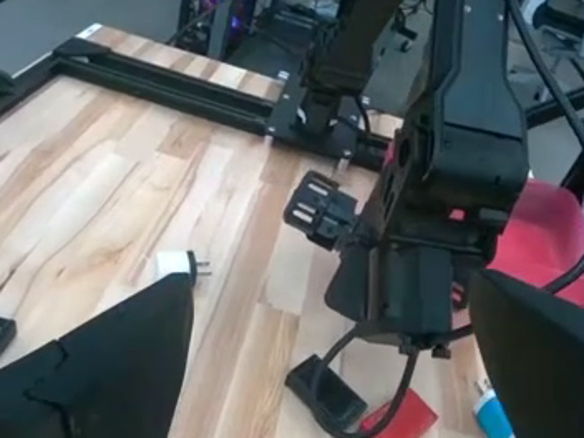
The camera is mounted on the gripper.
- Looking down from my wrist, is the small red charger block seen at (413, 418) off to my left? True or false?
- False.
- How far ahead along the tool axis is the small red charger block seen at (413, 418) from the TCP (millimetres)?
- 256mm.
